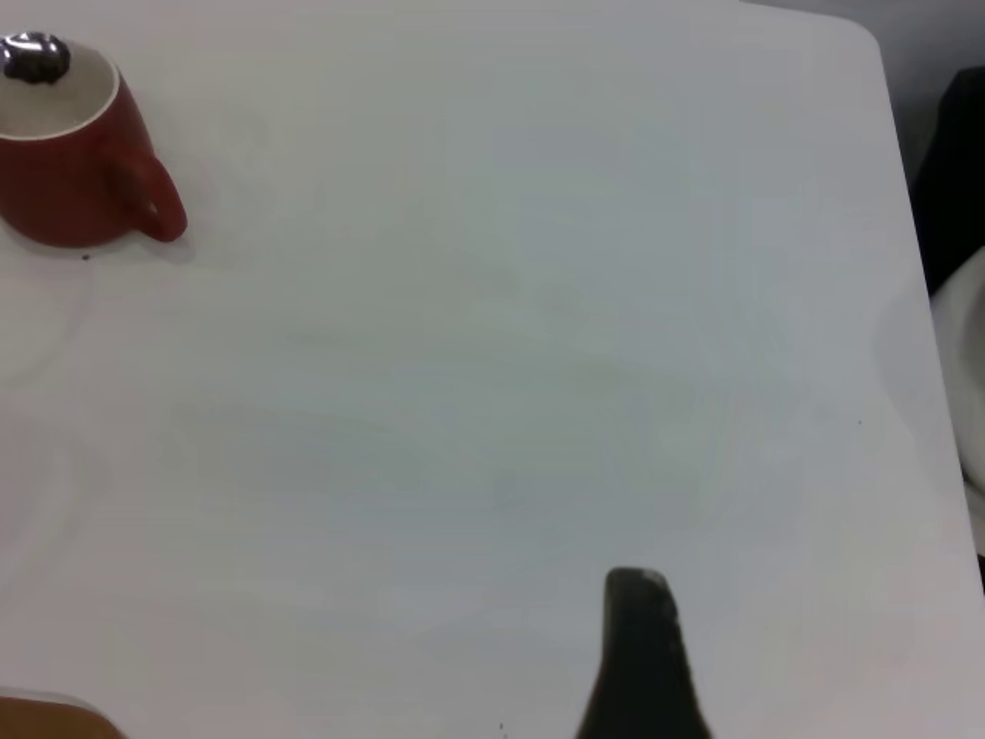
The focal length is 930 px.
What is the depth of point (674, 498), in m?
0.510
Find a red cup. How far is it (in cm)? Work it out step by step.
Location: (62, 170)
Edge pixels: (93, 50), (93, 245)
Span in the image = 245 - 50 = 195 px
Actual span ≈ 10.9 cm
Distance = focal length × actual span / span in the image = 930 × 10.9 / 195 = 52.0 cm
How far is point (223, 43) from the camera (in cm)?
66.6
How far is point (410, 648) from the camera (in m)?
0.456
